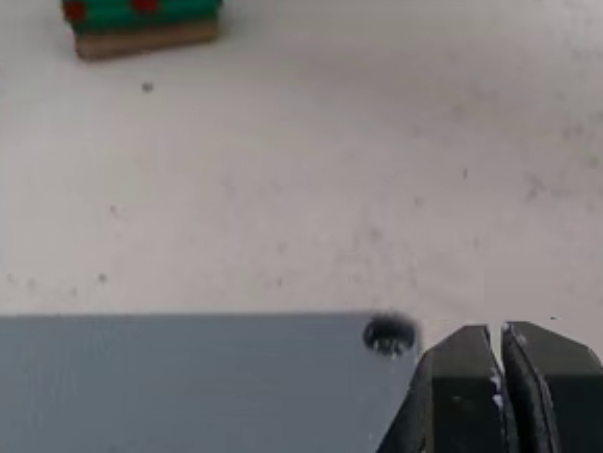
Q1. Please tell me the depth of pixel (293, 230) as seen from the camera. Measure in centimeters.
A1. about 21.8 centimeters

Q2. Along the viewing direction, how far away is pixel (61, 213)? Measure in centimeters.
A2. about 23.0 centimeters

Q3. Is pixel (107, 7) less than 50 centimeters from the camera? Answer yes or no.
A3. yes

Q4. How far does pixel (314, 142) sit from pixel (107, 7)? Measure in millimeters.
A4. about 83 millimeters

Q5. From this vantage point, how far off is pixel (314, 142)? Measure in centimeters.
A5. about 24.2 centimeters

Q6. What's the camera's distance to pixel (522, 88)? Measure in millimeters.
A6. about 254 millimeters

